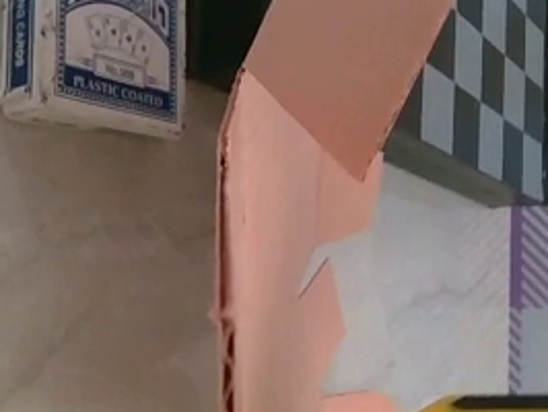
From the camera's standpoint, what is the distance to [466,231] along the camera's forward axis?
0.564 metres

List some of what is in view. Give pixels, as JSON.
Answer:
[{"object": "paper box", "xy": [283, 264]}]

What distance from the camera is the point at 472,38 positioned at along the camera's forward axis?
0.470 meters

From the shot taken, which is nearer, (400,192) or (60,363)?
(60,363)

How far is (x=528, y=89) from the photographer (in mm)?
552

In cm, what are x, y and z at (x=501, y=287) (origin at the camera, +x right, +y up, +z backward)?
(17.1, -6.2, -61.8)

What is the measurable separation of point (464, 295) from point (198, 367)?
287 mm

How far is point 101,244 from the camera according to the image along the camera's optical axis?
0.277 metres

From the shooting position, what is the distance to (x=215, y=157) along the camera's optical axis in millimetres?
334

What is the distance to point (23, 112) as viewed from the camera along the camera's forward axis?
24.0cm

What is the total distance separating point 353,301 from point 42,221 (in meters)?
0.210

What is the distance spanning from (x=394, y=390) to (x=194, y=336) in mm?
184

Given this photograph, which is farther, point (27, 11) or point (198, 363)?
point (198, 363)

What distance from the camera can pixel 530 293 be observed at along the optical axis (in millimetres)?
694

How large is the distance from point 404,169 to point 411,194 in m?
0.019

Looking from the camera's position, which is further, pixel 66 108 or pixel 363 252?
pixel 363 252

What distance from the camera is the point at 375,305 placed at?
0.446 meters

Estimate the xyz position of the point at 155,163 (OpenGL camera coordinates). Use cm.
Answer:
(-4.4, 1.6, -30.2)
